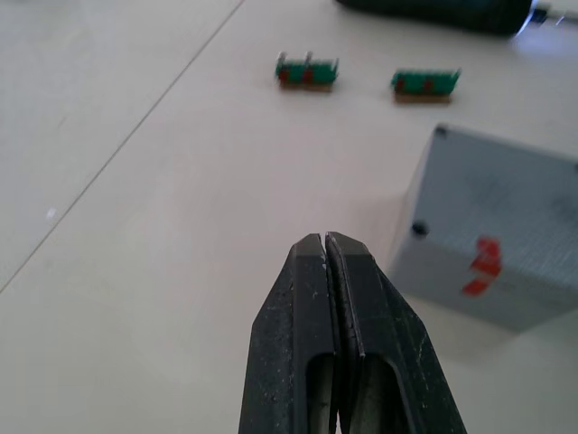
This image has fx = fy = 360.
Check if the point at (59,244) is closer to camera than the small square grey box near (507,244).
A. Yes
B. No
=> B
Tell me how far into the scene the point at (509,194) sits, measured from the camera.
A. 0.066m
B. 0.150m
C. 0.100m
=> B
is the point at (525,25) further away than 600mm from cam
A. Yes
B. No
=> B
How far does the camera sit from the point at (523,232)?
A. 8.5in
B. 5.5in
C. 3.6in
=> B
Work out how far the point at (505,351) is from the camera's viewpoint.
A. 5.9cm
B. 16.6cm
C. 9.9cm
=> B
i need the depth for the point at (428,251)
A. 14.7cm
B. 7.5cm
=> A
